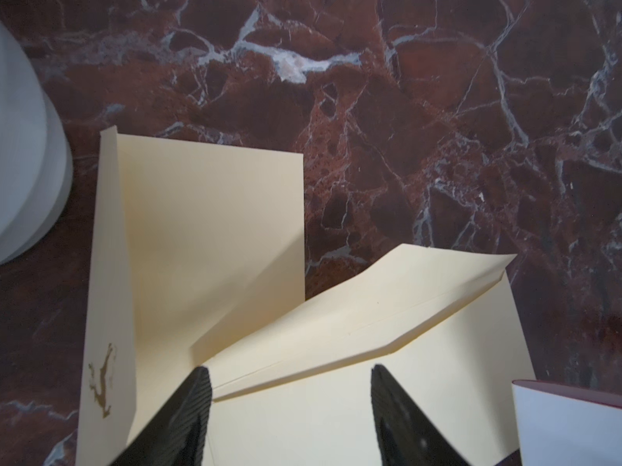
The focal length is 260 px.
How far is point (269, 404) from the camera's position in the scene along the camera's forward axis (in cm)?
14.2

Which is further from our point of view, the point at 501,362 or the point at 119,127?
the point at 501,362

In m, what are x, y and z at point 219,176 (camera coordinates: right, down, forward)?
(-0.053, -0.030, 0.147)

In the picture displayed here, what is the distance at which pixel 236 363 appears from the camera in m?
0.138

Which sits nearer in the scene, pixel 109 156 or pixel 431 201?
pixel 109 156

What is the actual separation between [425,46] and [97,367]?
281mm

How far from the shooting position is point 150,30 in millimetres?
144

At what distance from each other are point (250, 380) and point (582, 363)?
261 mm

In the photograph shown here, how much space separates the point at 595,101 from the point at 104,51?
40.9cm

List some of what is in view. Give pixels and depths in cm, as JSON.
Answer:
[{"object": "paper", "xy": [587, 423], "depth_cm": 13.9}]

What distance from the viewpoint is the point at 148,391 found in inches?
4.84

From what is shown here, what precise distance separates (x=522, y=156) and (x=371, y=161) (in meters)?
0.143

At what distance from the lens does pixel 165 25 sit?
0.147 m

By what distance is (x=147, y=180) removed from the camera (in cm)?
13.4

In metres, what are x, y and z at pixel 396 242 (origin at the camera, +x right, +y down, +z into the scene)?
(0.056, 0.006, 0.181)

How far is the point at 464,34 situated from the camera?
0.225 metres

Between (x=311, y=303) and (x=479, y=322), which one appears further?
(x=479, y=322)

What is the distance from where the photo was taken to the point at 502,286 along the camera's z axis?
0.205 metres
